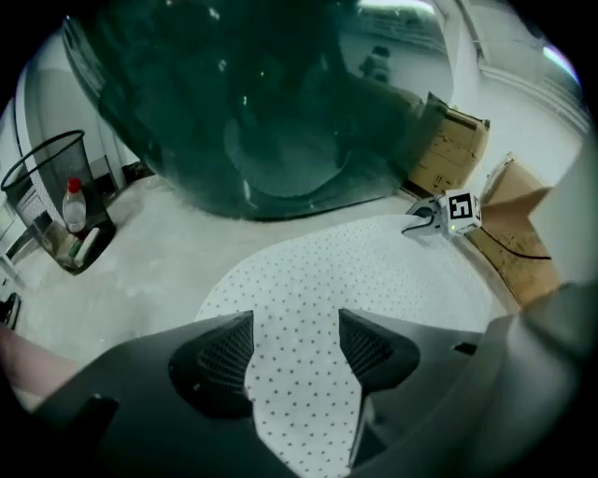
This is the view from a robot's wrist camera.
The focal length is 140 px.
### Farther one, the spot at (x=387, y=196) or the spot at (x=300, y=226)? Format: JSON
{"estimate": "spot at (x=387, y=196)"}

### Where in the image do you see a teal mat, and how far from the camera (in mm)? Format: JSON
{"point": null, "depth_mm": null}

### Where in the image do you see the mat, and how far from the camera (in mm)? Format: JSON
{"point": [355, 271], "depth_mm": 158}

